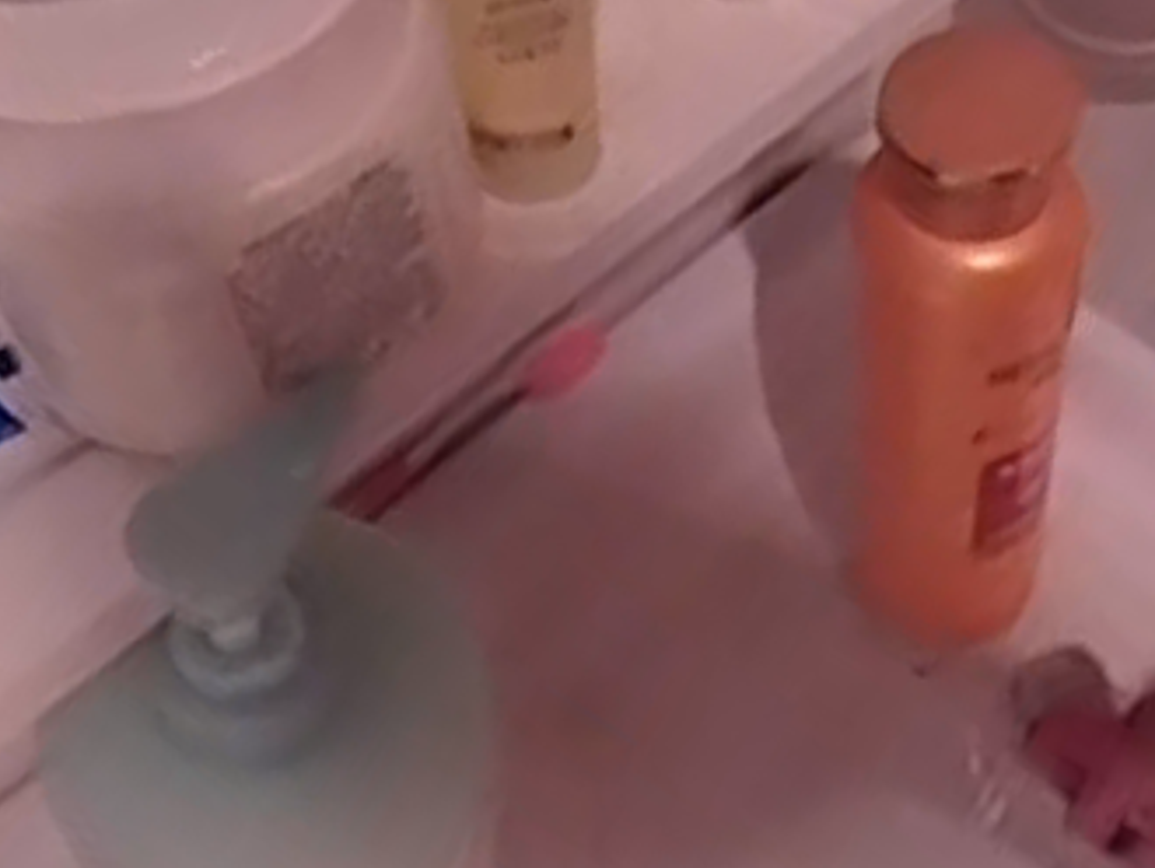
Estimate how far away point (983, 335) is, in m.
0.571
